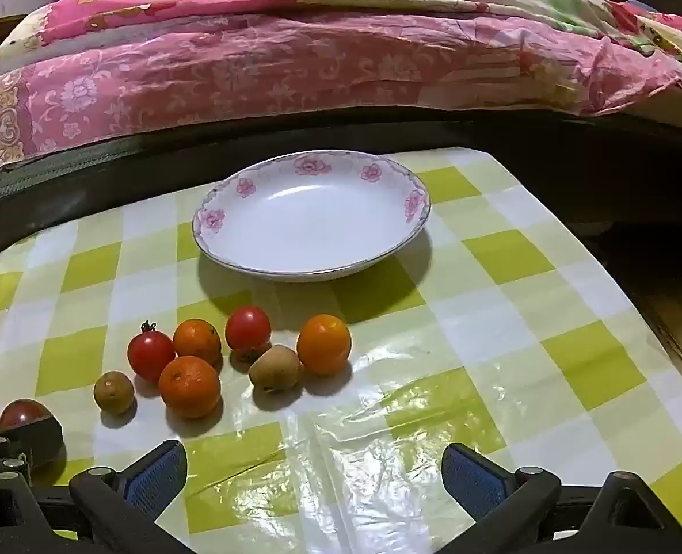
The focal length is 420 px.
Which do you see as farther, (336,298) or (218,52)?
(218,52)

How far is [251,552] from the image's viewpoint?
0.530 feet

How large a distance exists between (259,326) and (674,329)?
78.5 cm

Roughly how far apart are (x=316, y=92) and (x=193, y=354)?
11.61 inches

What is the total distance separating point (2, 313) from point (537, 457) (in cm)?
42.2

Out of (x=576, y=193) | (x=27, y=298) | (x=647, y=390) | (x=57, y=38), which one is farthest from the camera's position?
(x=576, y=193)

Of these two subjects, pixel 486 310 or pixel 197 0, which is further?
pixel 197 0

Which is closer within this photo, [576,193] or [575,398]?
[575,398]

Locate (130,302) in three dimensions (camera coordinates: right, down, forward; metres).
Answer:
(-0.160, 0.015, 0.300)

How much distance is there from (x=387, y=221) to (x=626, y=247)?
2.518ft

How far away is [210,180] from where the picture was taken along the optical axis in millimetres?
421

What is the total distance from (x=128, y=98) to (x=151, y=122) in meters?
0.035

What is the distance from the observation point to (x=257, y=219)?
35.9 centimetres

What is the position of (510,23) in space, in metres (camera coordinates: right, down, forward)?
(0.203, -0.313, 0.421)

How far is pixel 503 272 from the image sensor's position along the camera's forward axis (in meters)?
0.301

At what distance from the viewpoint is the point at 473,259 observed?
314mm

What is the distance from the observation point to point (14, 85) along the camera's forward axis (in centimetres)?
33.5

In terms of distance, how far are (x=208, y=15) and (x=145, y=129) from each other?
0.140m

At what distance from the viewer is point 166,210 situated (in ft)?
1.277

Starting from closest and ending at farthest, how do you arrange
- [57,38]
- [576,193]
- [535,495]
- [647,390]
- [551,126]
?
[535,495], [647,390], [57,38], [551,126], [576,193]

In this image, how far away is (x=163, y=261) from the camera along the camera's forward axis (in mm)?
336

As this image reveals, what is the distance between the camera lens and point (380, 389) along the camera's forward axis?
232 millimetres

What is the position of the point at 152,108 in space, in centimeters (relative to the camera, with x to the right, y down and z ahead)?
(-18.1, -17.4, 37.3)
